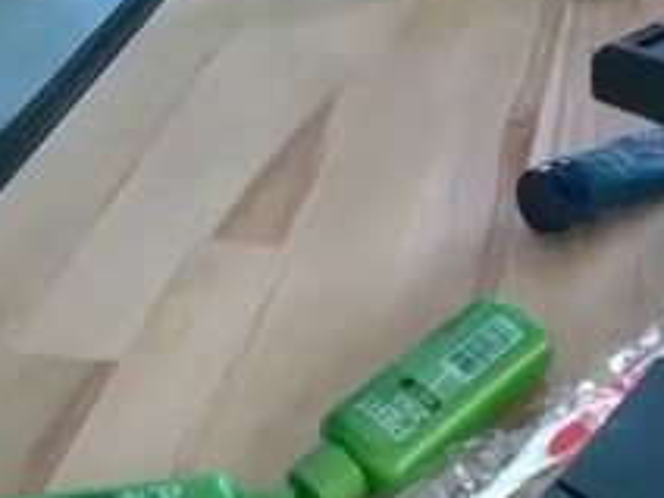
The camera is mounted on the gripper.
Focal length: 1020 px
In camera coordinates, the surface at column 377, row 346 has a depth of 39.5 centimetres.
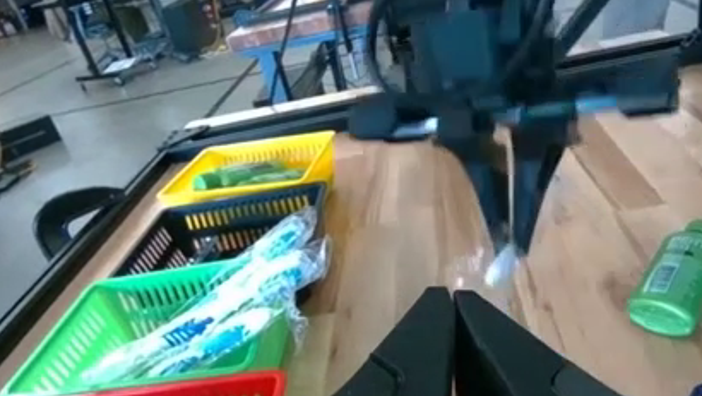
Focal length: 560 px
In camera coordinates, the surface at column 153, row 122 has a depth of 426.9 centimetres.
